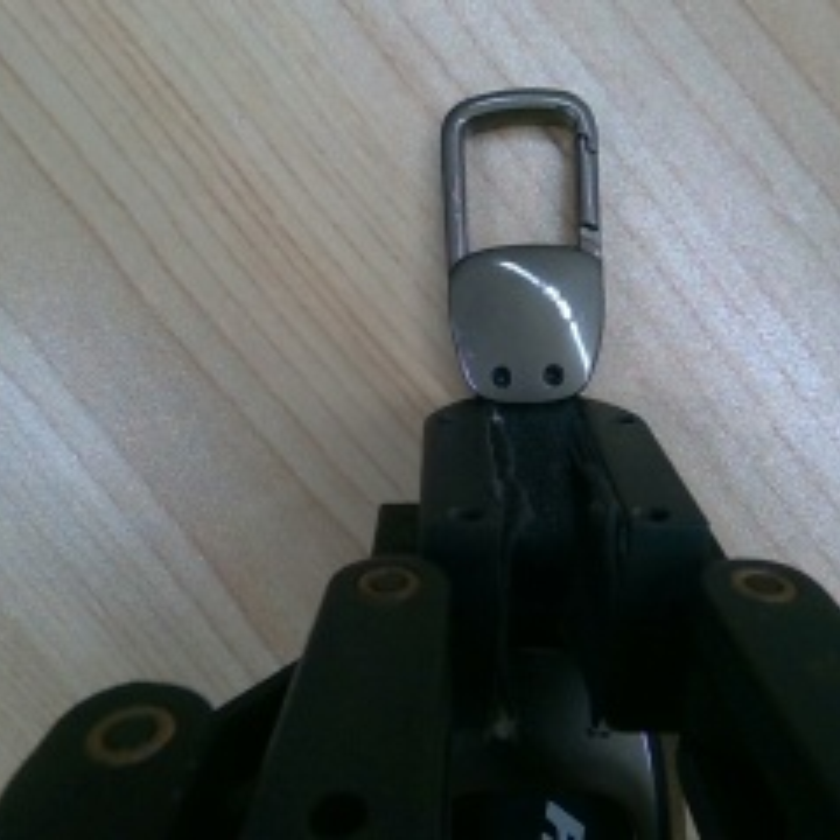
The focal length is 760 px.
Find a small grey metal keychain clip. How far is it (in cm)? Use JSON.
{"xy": [523, 288], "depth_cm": 8.3}
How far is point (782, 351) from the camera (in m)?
0.110
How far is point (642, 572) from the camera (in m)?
0.072
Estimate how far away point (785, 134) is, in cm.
10.8
